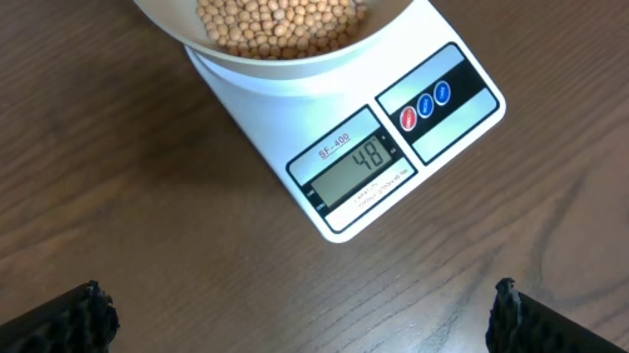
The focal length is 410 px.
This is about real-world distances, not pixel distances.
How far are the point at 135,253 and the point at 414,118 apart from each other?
0.658ft

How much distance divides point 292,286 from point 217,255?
0.172ft

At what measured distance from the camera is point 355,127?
0.26 metres

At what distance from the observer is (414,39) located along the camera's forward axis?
0.881ft

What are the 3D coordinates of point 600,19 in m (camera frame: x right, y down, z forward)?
(0.210, -0.116, 0.299)

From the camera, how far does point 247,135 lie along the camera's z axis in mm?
256

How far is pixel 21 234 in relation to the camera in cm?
25.9

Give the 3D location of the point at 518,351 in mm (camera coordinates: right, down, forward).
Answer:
(44, 38, 89)

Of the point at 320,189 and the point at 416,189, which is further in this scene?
the point at 416,189

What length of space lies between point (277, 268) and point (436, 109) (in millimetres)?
146

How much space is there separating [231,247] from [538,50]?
257 millimetres

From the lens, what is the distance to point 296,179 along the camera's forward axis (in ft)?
0.83

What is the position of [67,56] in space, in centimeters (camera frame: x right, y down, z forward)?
(-17.5, -8.4, 27.9)

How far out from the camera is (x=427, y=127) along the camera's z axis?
0.872 feet

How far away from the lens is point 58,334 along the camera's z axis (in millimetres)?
78

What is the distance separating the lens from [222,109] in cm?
27.8

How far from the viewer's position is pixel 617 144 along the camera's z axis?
28.5 centimetres

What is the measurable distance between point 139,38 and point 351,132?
0.542 feet

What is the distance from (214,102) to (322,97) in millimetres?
76
